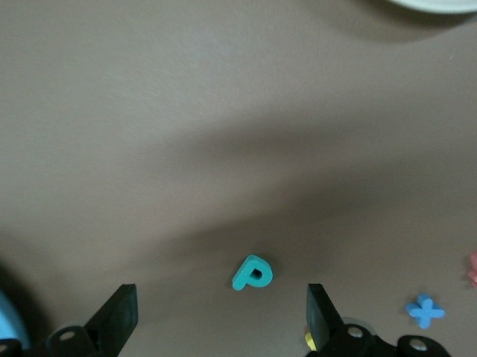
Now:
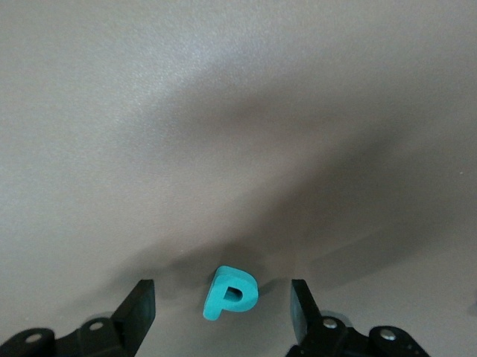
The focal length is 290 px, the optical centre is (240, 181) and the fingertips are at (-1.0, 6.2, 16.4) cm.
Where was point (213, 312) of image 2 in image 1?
[239, 285]
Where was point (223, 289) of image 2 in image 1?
[248, 271]
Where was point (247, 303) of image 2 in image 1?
[265, 280]
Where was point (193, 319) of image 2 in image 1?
[222, 288]
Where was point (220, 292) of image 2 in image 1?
[246, 272]
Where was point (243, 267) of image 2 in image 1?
[264, 257]
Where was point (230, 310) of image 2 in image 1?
[252, 285]
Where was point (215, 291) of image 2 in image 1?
[245, 270]
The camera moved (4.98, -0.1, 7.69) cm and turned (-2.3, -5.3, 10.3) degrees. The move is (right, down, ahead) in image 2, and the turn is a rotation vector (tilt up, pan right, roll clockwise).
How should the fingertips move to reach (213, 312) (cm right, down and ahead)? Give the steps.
In image 1: (239, 285)
Lens distortion: small
Corrected for the turn = (239, 285) rotated by (2.3, 5.3, -10.3) degrees = (283, 269)
Shift in x = 283 - 213 = 70 px
Pixels from centre = 283 - 240 = 43 px
Depth = (focal length * move right - pixels from centre * move ahead) / shift = (290 * 4.98 - 43 * 7.69) / 70 = (1444.2 - 330.67) / 70 = 1113.53 / 70 = 15.9 cm
Right of the camera = (x - centre x) * depth / focal length = (213 - 240) * 15.9 / 290 = -1.5 cm
Down from the camera = (y - centre y) * depth / focal length = (312 - 181) * 15.9 / 290 = 7.2 cm
Offset = (right, down, depth) - fingertips = (-1.5, 7.2, 15.9) - (-1.0, 6.2, 16.4) = (-0.5, 1.0, -0.5) cm
Between the fingers? yes
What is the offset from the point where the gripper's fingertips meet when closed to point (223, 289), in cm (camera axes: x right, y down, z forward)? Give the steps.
In image 1: (248, 271)
Lens distortion: small
Corrected for the turn = (248, 271) rotated by (2.3, 5.3, -10.3) degrees = (290, 254)
Shift in x = 290 - 223 = 67 px
Pixels from centre = 290 - 240 = 50 px
Depth = (focal length * move right - pixels from centre * move ahead) / shift = (290 * 4.98 - 50 * 7.69) / 67 = (1444.2 - 384.5) / 67 = 1059.7 / 67 = 15.8 cm
Right of the camera = (x - centre x) * depth / focal length = (223 - 240) * 15.8 / 290 = -0.9 cm
Down from the camera = (y - centre y) * depth / focal length = (289 - 181) * 15.8 / 290 = 5.9 cm
Offset = (right, down, depth) - fingertips = (-0.9, 5.9, 15.8) - (-1.0, 6.2, 16.4) = (0.1, -0.3, -0.6) cm
Between the fingers? yes
